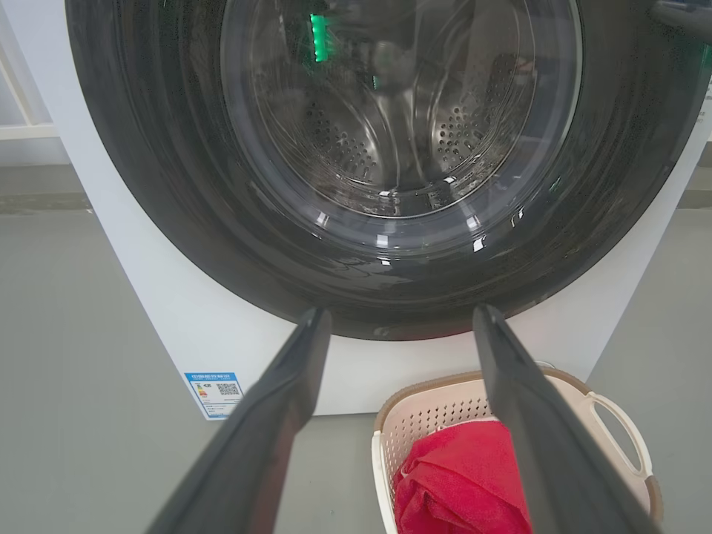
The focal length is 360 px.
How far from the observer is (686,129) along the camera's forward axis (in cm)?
27.3

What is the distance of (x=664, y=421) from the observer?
21.83 inches

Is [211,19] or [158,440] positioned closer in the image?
[211,19]

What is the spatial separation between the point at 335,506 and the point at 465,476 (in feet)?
0.611

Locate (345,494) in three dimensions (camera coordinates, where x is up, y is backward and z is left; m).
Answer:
(-0.312, -0.481, 0.014)

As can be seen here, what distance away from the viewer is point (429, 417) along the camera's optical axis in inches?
18.71

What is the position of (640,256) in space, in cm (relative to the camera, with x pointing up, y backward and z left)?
(1.3, -35.1, -30.7)

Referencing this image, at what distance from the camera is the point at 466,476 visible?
15.75 inches

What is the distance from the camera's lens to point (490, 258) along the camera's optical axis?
0.388 m

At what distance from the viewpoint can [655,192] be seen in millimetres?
304

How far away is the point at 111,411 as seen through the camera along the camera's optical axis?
1.937 ft

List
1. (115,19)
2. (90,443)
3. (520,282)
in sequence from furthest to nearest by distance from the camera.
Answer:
(90,443), (520,282), (115,19)

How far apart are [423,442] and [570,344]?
238mm

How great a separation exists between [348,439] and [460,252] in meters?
0.344

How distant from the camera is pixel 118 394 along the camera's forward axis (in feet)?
2.021

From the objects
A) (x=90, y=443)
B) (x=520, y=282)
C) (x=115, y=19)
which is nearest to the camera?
(x=115, y=19)

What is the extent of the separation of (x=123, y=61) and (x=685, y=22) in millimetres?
395

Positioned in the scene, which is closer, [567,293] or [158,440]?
[567,293]

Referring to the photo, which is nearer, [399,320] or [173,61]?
[173,61]

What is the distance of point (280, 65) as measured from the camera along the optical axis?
12.52 inches

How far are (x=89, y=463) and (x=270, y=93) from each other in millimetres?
558

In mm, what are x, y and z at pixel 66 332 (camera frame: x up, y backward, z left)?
(-124, -720, 541)

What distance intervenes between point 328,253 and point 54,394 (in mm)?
556
